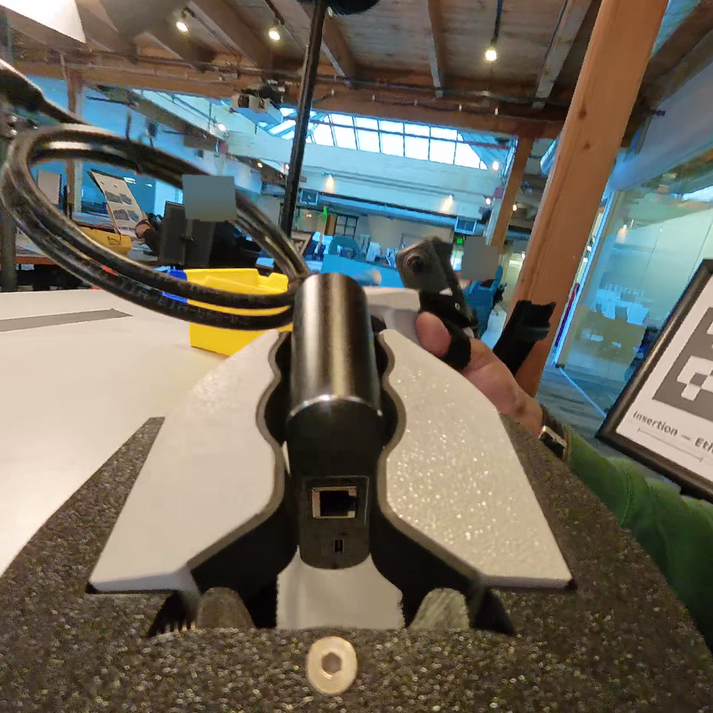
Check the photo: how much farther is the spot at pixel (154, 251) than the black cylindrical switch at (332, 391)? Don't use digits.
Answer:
two hundred sixty-four centimetres
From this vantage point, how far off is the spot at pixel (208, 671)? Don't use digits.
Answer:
five centimetres
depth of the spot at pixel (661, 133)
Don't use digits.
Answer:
four hundred seventy centimetres
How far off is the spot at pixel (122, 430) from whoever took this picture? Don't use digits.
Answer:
thirty-three centimetres
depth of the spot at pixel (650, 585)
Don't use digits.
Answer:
six centimetres
